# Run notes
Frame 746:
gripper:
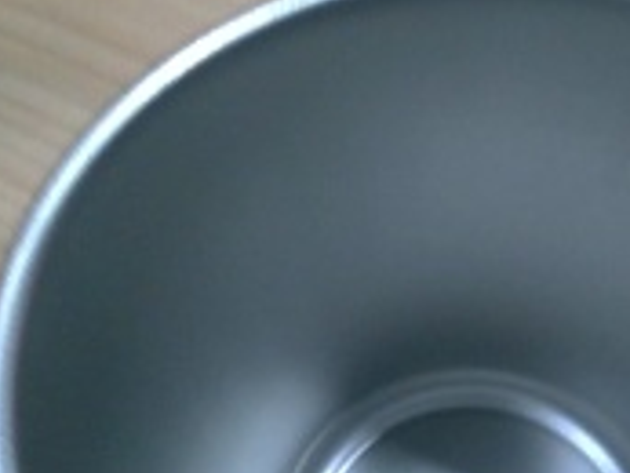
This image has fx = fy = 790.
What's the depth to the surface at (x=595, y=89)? Roughly 79 mm.
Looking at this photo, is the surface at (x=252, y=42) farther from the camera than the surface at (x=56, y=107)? No.
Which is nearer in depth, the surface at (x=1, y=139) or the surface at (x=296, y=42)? It's the surface at (x=296, y=42).
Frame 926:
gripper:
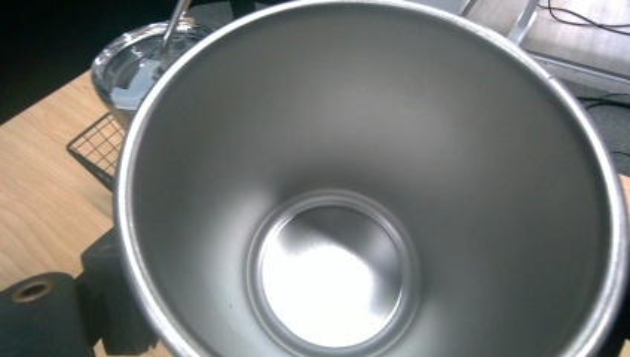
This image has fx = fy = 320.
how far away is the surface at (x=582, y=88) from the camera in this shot Estimated at 1344 mm.
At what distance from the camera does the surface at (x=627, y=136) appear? About 1194 mm from the camera.
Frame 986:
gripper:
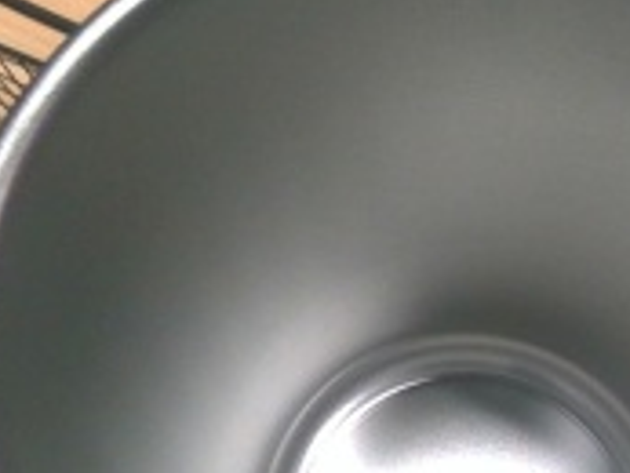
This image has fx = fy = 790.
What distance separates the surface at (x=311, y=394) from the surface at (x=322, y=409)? About 5 mm apart.
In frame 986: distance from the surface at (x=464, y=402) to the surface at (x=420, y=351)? 12 mm
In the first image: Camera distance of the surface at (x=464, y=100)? The camera is 84 mm from the surface at (x=464, y=100).
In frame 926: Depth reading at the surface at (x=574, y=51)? 1455 mm or so.
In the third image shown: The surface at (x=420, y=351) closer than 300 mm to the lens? Yes.
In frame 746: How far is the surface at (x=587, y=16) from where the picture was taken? 75 mm.
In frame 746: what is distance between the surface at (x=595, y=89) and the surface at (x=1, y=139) approx 192 mm
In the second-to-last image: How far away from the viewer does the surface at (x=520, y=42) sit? Maybe 1491 mm.
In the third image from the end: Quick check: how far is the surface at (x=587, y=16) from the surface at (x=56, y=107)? I'd say 191 mm.
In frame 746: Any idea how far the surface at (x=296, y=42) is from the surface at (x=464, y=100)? About 19 mm apart.
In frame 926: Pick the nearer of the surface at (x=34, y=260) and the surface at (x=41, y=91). The surface at (x=34, y=260) sits closer.
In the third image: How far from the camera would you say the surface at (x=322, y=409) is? It's roughly 134 mm from the lens.
